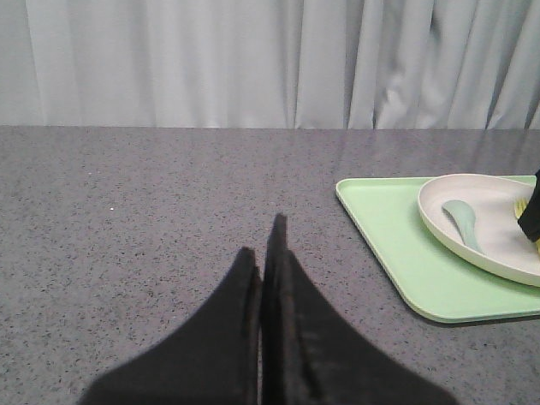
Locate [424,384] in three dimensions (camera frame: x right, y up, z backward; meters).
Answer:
(0.023, -0.026, -0.063)

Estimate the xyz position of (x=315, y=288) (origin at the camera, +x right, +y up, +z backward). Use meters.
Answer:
(0.010, -0.020, -0.097)

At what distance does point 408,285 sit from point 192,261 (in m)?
0.220

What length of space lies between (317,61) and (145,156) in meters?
0.341

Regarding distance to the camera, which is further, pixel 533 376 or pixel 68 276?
pixel 68 276

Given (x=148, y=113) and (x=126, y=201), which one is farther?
(x=148, y=113)

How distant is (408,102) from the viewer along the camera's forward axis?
32.26 inches

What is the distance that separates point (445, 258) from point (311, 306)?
427 mm

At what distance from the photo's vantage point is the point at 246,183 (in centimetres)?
59.7

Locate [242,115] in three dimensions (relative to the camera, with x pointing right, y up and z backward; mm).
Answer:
(-51, 162, -774)

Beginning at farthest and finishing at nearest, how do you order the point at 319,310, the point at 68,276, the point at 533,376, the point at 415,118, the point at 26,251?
the point at 415,118 > the point at 26,251 > the point at 68,276 > the point at 533,376 > the point at 319,310

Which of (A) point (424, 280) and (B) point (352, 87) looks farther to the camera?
(B) point (352, 87)

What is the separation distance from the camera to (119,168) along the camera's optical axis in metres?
0.608

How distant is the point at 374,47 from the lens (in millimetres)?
745

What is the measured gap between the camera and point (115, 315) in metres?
0.369

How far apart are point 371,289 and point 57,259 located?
1.029ft

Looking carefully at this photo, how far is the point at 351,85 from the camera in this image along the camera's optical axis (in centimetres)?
78.3

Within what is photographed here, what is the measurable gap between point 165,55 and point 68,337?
503 millimetres

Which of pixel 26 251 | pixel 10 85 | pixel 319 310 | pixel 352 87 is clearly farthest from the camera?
pixel 352 87

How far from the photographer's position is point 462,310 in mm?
402

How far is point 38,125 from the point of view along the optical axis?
2.359 ft

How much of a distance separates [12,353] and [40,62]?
1.671 feet

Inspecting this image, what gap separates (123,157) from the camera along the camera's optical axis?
0.640 metres
